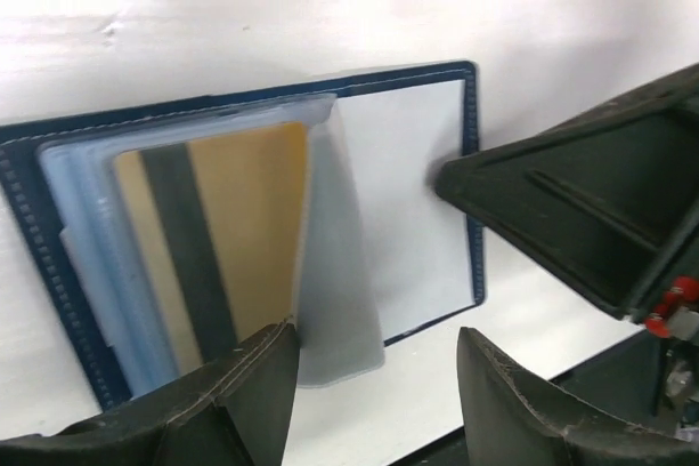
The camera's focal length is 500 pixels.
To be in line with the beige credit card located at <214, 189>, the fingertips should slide 5 cm to the left.
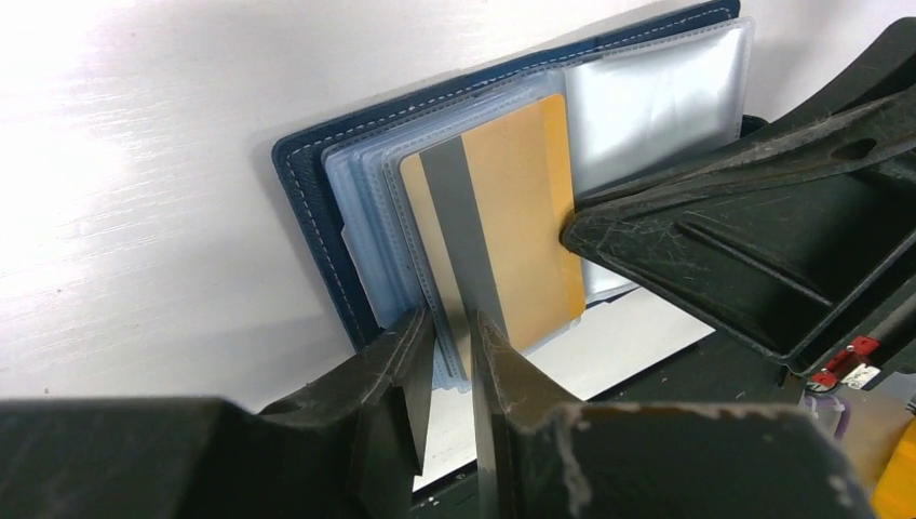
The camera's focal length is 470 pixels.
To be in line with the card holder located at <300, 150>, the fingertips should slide 4 cm to the left.
